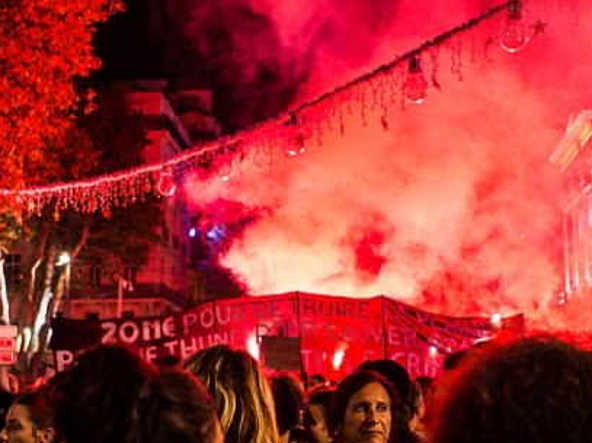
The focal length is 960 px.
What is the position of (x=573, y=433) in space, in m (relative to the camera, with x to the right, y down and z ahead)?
(0.56, 0.42, 1.90)

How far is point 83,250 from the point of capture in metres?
43.8

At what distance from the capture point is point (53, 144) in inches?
863

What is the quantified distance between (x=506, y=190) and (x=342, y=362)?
221ft

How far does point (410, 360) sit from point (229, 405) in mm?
9333

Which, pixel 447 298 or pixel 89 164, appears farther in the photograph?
pixel 447 298

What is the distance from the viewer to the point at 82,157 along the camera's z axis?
2293cm

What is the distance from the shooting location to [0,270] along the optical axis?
3907 cm

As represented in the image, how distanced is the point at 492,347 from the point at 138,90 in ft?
250

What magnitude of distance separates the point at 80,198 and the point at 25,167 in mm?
2488

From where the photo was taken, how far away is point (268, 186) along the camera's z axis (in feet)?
140

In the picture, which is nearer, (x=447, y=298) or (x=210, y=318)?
(x=210, y=318)

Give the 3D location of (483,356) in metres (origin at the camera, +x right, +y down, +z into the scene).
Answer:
(0.41, 0.30, 2.10)

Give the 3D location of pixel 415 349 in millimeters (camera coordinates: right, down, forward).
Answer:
(1641, 1755, 13123)

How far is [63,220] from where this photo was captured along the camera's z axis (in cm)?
4109

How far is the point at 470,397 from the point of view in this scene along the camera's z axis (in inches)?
79.0

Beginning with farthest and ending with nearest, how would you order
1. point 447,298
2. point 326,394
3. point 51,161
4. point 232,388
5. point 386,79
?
point 447,298
point 51,161
point 386,79
point 326,394
point 232,388

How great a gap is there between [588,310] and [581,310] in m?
1.51

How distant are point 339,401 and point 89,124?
33901 millimetres

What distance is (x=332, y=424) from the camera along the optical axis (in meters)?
5.35

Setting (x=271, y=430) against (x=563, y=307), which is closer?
(x=271, y=430)

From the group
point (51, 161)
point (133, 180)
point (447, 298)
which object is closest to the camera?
point (133, 180)

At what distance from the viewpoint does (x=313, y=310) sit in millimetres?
13295
